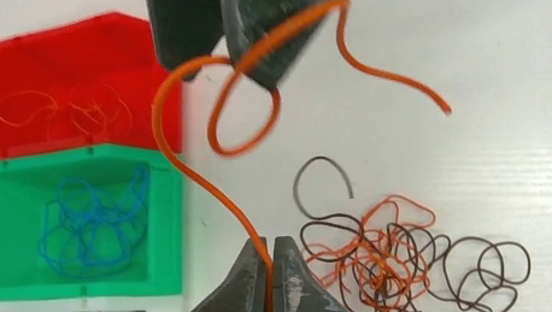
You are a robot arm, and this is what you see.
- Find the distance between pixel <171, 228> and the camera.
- 436 mm
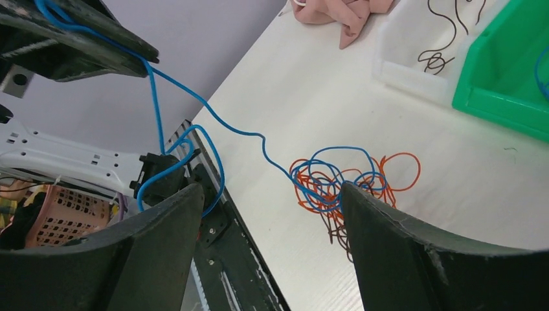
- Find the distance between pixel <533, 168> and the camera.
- 265 mm
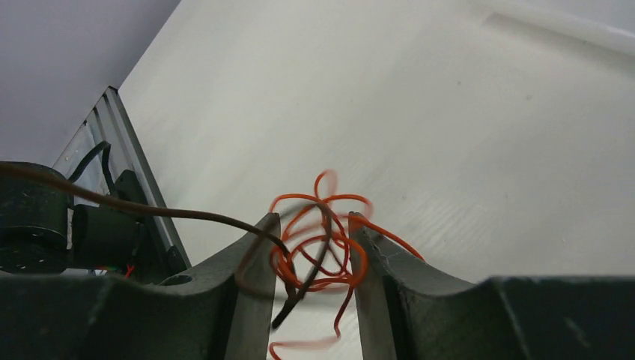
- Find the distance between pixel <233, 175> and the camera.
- 315 mm
